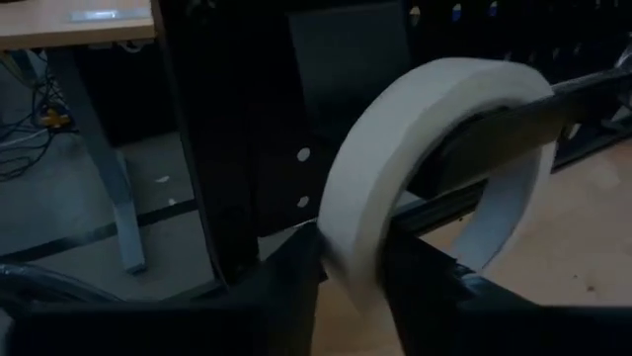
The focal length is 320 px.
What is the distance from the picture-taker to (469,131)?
8.1 centimetres

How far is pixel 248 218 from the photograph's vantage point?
0.169 meters

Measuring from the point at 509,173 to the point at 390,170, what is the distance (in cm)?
7.7

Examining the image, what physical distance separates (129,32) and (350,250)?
2.571 feet

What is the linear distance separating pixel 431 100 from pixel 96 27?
2.635ft

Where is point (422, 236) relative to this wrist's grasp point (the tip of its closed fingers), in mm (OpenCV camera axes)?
(70, 25, 139)

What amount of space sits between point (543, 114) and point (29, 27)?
2.851 ft

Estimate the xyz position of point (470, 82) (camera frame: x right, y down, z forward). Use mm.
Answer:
(40, -26, 83)

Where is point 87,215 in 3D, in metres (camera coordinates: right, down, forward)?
(-0.857, 0.128, 1.172)

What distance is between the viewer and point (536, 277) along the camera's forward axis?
0.738 feet

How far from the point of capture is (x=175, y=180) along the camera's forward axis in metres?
1.282

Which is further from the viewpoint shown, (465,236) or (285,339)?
(465,236)

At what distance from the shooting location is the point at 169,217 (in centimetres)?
117.8

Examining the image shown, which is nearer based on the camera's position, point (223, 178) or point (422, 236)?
point (223, 178)

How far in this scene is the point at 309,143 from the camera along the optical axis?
0.540 ft

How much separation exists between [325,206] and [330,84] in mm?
66

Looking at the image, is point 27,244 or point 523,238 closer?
point 523,238

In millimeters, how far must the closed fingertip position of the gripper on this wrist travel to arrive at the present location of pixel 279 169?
66

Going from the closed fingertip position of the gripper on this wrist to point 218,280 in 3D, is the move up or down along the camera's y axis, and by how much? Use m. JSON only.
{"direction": "down", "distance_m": 0.039}

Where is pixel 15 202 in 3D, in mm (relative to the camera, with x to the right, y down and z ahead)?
(-1162, 83, 1212)

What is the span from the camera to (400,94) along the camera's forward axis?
8.7cm

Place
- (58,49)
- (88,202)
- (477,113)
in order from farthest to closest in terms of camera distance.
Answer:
(88,202)
(58,49)
(477,113)

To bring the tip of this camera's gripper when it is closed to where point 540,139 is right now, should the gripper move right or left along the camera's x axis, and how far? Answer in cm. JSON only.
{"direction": "right", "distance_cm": 6.2}

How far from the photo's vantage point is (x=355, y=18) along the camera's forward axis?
0.136m

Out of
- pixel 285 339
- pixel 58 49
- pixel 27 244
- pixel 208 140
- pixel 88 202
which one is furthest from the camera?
pixel 88 202

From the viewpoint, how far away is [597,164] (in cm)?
34.5

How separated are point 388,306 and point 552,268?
20.0cm
